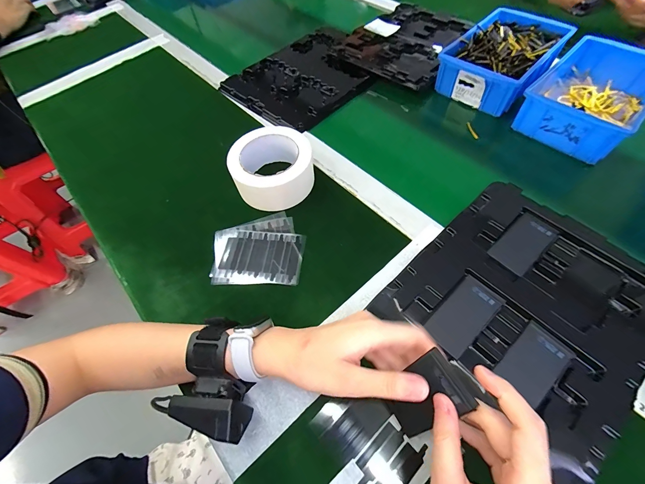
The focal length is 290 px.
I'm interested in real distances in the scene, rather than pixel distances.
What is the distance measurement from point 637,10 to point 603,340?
0.62 meters

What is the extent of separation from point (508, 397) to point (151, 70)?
88.0 cm

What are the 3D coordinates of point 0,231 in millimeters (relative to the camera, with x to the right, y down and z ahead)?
(-1266, -41, 1137)

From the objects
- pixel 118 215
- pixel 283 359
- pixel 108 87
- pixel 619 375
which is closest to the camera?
pixel 283 359

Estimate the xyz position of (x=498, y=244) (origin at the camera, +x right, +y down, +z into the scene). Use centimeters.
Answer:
(21.1, 0.2, 34.8)

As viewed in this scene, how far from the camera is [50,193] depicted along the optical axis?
1290 mm

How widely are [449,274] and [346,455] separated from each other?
209 millimetres

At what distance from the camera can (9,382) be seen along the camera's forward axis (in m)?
0.23

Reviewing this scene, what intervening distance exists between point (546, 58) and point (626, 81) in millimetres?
152

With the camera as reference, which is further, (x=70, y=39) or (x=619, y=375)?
(x=70, y=39)

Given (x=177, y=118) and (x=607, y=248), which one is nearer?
(x=607, y=248)

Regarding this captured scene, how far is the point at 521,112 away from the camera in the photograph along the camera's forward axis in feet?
1.42

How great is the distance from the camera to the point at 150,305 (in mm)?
350

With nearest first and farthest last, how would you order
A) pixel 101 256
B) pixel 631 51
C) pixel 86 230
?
pixel 631 51 → pixel 86 230 → pixel 101 256

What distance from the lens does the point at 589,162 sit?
0.41 meters

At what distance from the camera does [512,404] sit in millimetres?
173

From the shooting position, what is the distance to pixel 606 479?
9.32 inches

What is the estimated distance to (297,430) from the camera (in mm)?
272

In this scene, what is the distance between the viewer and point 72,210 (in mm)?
1386

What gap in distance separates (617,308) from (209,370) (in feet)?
1.35

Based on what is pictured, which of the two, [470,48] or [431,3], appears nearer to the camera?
[470,48]

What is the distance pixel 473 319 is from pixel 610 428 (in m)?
0.13

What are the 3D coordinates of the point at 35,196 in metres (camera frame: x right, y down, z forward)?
(-1.254, -0.200, 1.265)
